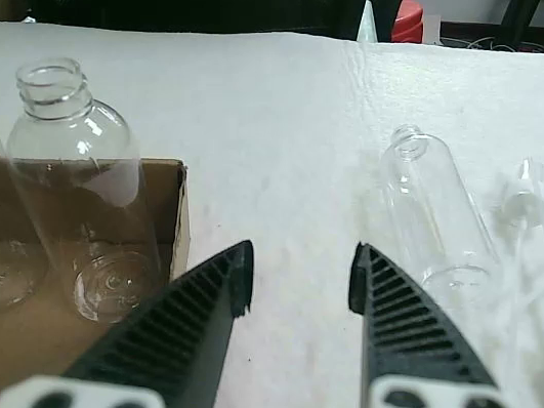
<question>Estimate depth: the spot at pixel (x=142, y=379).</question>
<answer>9.0 centimetres.</answer>
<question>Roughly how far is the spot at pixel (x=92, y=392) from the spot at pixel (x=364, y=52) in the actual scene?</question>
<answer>38.9 centimetres.</answer>
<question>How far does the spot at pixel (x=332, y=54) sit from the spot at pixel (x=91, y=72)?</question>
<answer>20.1 centimetres.</answer>
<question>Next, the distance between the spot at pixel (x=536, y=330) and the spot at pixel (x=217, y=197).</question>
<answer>17.8 centimetres.</answer>
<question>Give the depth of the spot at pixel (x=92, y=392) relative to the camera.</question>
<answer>7.8 centimetres.</answer>
